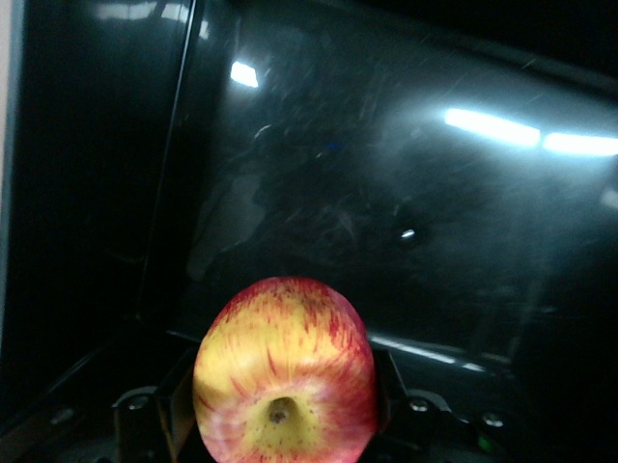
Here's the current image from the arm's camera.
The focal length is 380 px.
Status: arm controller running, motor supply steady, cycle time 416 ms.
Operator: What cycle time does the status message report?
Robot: 416 ms
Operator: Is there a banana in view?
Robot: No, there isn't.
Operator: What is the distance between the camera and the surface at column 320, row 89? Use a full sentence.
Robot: Looking through the camera, the surface at column 320, row 89 is about 205 mm away.
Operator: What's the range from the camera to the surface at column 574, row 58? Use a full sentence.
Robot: The z-distance from the camera to the surface at column 574, row 58 is 180 mm.
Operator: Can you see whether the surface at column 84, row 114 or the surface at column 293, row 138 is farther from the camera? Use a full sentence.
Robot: Checking the surface at column 84, row 114 against the surface at column 293, row 138, the farther from the camera turns out to be the surface at column 293, row 138.
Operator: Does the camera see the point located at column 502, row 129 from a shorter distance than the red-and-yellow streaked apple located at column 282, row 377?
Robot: no
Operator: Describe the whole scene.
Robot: A red and yellow apple sits at the bottom of the view, between the dark jaws of a gripper. Behind it are shiny black surfaces with scratches and smudges. Bright lights are reflected in them.
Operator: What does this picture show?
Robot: It shows a red and yellow apple at a gripper's dark jaws, in front of glossy black surfaces.
